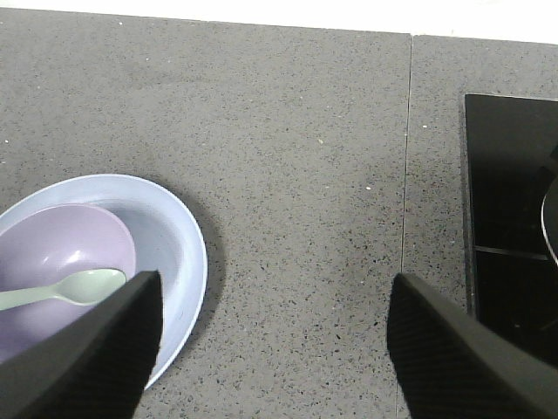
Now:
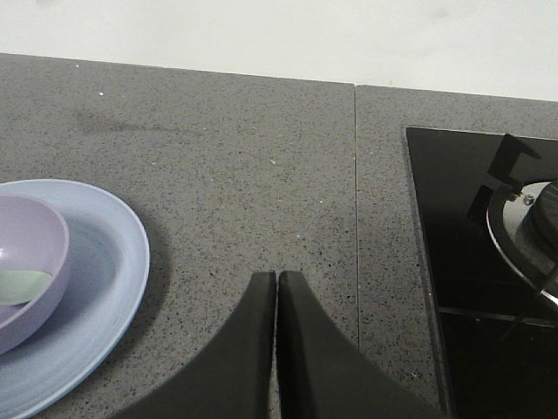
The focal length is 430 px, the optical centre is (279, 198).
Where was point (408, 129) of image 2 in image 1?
[467, 96]
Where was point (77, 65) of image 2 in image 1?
[120, 23]
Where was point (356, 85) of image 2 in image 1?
[413, 36]
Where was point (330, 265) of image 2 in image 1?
[374, 261]
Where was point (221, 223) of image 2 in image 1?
[270, 212]
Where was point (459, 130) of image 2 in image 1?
[525, 94]
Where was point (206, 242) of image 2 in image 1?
[256, 233]
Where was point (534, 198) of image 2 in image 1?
out of view
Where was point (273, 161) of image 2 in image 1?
[320, 140]
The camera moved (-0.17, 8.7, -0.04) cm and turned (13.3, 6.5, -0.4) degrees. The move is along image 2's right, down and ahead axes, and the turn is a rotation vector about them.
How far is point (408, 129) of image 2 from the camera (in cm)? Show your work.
In image 1: (467, 96)
Lens distortion: small
Without the rotation = (467, 96) rotated by (-13.3, -6.5, 0.4) degrees = (408, 201)
Parallax in y = 201 - 129 = 72 px
Pixels from centre = 201 - 198 = 3 px
Depth = (focal length * move down - pixels from centre * move ahead) / parallax = (430 * 8.7 - 3 * (-0.04)) / 72 = (3741 - (-0.12)) / 72 = 3741.12 / 72 = 52.0 cm
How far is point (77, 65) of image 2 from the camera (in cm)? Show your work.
In image 1: (120, 23)
Lens distortion: small
Without the rotation = (120, 23) rotated by (-13.3, -6.5, 0.4) degrees = (75, 124)
Parallax in y = 124 - 65 = 59 px
Pixels from centre = 124 - 198 = -74 px
Depth = (focal length * move down - pixels from centre * move ahead) / parallax = (430 * 8.7 - (-74) * (-0.04)) / 59 = (3741 - 2.96) / 59 = 3738.04 / 59 = 63.4 cm
